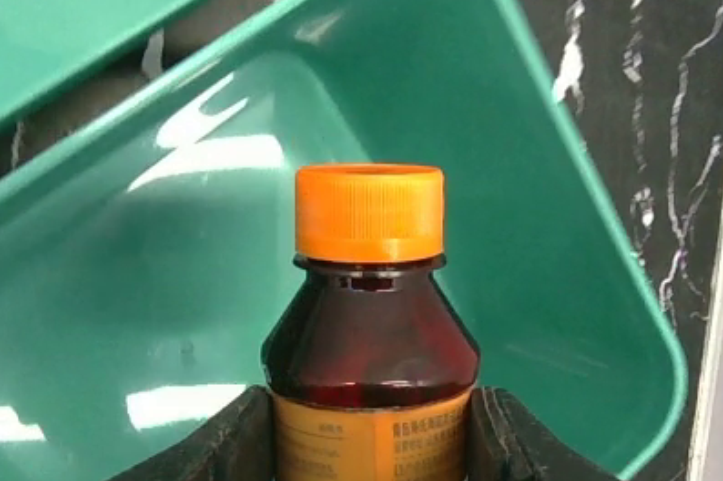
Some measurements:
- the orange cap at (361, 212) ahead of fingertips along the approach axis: 0.8 cm
